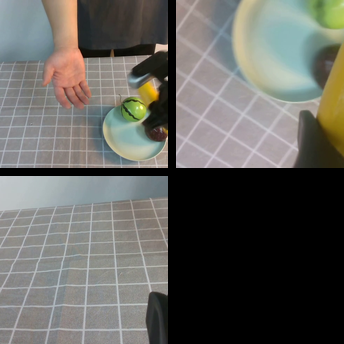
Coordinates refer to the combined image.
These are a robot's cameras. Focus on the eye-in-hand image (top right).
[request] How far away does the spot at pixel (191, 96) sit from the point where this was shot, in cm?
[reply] 30.3
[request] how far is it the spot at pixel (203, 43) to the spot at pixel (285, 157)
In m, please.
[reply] 0.216
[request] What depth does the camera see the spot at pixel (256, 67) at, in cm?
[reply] 31.2
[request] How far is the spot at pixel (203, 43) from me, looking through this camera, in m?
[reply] 0.299
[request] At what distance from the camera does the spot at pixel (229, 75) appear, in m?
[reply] 0.309
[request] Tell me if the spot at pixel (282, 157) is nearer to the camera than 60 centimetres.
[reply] Yes.
